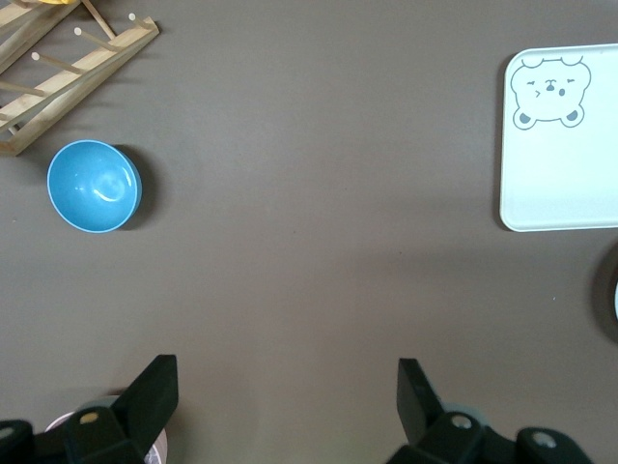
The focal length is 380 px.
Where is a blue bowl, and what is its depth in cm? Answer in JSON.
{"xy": [93, 181], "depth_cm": 57.4}
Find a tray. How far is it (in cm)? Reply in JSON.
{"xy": [558, 184], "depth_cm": 57.3}
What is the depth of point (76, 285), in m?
0.62
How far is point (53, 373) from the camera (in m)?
0.65
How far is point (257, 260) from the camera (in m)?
0.61
